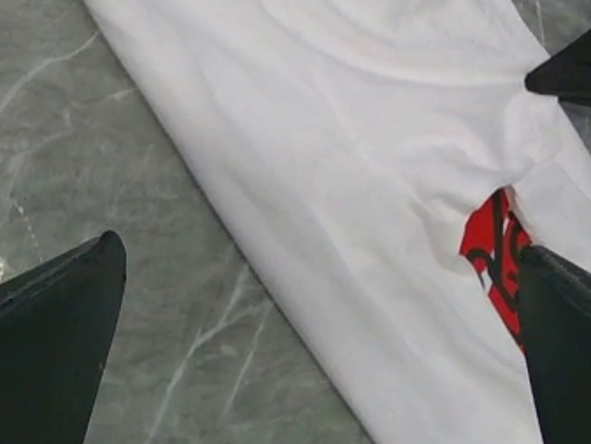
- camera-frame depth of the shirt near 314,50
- 40.3 cm.
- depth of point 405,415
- 38.7 cm.
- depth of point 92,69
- 35.5 cm.
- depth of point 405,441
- 38.5 cm.
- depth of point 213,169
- 36.2 cm.
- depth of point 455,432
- 39.8 cm.
